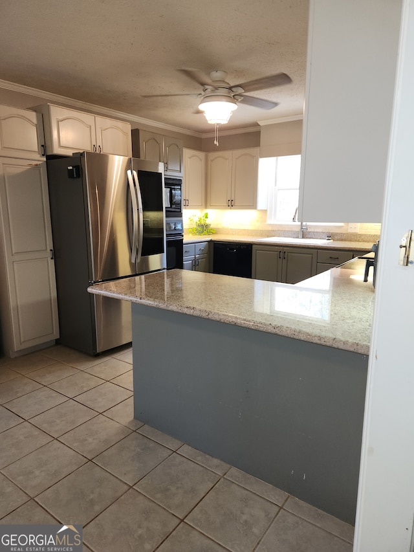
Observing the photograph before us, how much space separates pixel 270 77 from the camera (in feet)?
7.82

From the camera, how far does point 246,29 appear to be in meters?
2.27

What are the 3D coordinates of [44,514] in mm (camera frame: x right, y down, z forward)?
(-719, 1056, 1574)

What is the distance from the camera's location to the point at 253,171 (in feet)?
16.4

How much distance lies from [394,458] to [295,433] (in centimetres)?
81

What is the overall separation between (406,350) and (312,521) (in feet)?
3.79

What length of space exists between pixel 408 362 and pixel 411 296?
152 millimetres

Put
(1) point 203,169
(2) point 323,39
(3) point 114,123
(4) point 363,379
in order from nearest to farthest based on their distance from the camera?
(2) point 323,39 → (4) point 363,379 → (3) point 114,123 → (1) point 203,169

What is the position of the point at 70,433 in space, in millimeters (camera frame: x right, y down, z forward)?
(-829, 957, 2160)

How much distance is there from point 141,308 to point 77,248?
1420 mm

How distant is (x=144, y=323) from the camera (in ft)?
6.83

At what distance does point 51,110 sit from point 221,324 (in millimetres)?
2513

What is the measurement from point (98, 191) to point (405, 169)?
2712 millimetres

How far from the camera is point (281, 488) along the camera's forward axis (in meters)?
1.70

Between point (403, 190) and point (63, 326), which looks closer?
point (403, 190)

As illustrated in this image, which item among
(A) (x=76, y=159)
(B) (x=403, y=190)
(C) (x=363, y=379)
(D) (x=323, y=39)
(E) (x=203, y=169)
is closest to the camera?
(B) (x=403, y=190)

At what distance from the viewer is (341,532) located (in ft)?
4.86

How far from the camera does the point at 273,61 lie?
2785 millimetres

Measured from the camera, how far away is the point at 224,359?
1.78m

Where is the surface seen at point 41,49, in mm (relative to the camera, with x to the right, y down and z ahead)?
(-1199, -1636, 2564)

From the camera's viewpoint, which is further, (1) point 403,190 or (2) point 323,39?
(2) point 323,39

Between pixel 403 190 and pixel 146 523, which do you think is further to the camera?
pixel 146 523

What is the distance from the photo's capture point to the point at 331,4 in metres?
1.14
